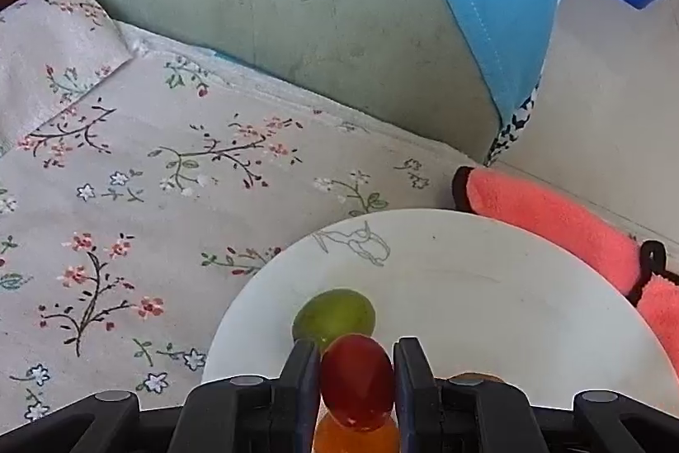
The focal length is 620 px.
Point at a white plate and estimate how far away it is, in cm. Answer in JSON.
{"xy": [494, 272], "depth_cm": 28.5}
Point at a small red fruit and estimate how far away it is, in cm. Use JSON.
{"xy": [356, 379], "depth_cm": 13.9}
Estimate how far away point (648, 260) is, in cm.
29.6
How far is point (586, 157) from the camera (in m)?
0.993
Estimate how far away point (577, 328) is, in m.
0.272
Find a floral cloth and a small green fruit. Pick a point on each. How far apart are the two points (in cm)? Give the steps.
Floral cloth: at (16, 214), depth ≈ 25.6 cm
Small green fruit: at (335, 315), depth ≈ 22.9 cm
Difference across the image ≈ 15.6 cm
Depth difference = 25.6 - 22.9 = 2.7 cm
Total distance = √(difference across the image² + depth difference²) = √(15.6² + 2.7²) = 15.8 cm
